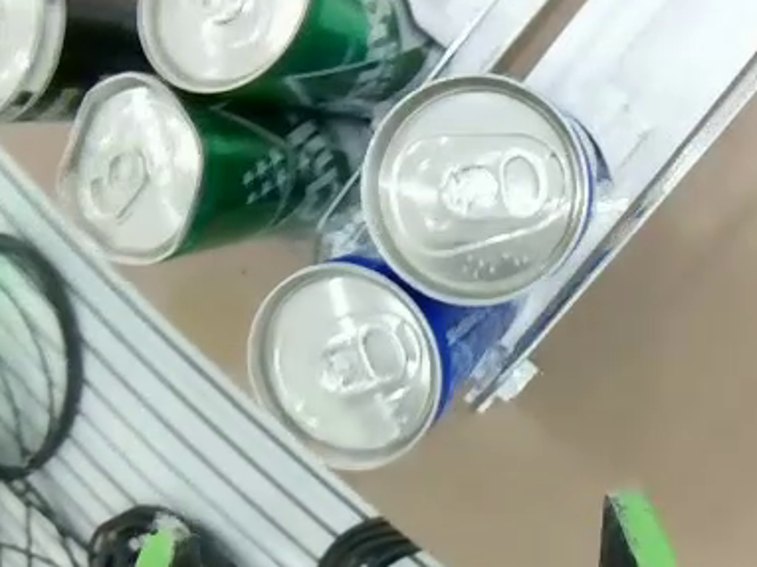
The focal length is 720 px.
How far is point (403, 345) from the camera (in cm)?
17.0
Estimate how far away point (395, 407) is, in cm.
17.4
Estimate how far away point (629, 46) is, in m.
0.265
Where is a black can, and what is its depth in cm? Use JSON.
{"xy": [42, 26], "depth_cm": 17.3}
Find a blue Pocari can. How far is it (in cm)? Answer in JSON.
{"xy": [359, 357], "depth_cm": 17.3}
